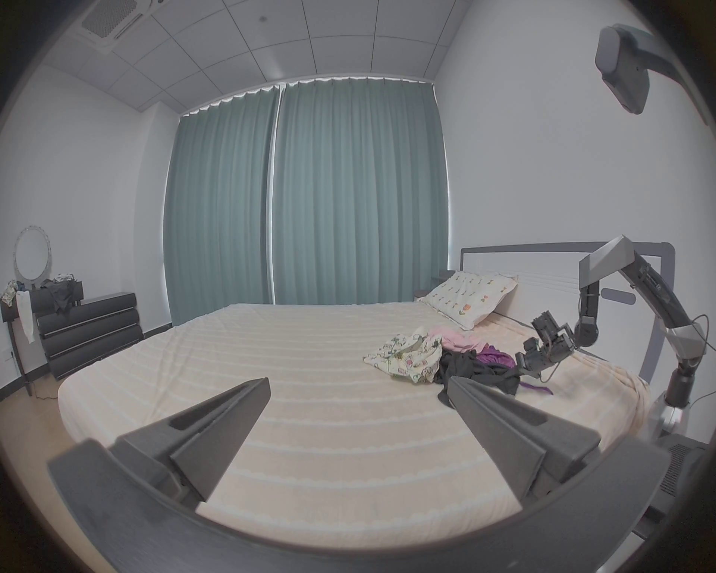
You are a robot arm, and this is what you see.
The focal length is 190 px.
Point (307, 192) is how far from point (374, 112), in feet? Approx. 3.8 feet.
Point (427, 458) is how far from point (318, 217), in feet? Approx. 6.2 feet.
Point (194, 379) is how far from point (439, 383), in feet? Approx. 2.6 feet.
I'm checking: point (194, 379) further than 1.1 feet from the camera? Yes.
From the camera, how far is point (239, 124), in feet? Approx. 5.3 feet.
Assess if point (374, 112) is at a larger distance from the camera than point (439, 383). Yes.
